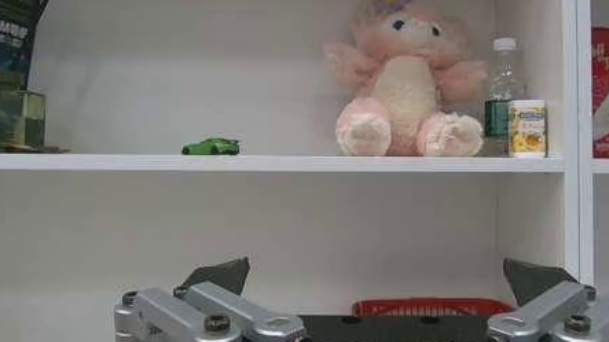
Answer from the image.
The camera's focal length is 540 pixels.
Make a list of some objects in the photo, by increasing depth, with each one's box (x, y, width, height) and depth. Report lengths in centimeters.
- green toy car: [181, 137, 60, 18]; 69.5 cm
- clear plastic bottle: [484, 37, 41, 120]; 78.3 cm

